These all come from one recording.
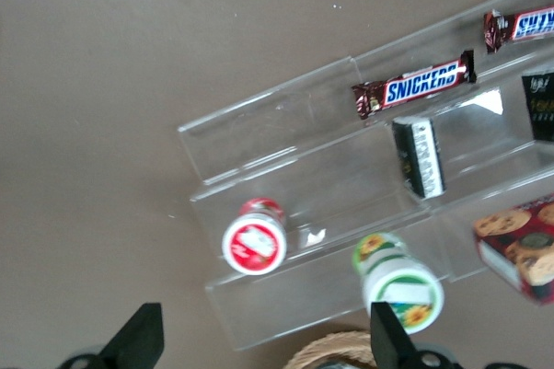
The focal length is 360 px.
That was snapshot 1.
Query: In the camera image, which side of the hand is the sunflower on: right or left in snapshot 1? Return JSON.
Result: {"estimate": "right"}
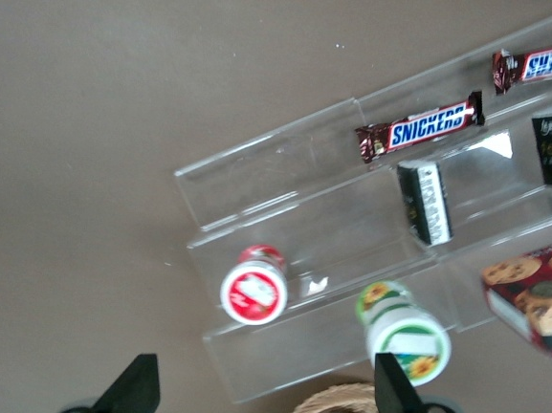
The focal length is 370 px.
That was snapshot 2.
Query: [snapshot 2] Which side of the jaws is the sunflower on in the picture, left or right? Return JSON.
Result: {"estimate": "right"}
